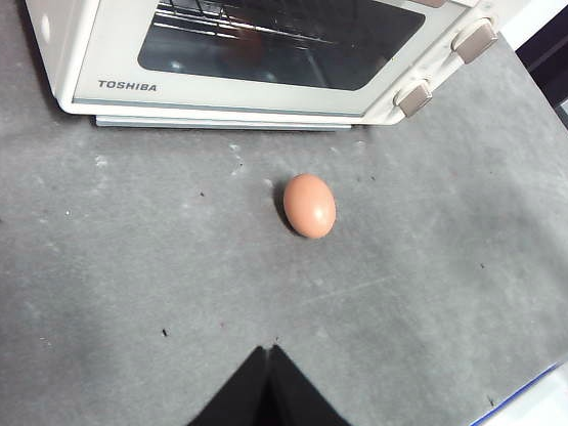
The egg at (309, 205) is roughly 0.046 m across.
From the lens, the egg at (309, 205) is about 0.395 m away.
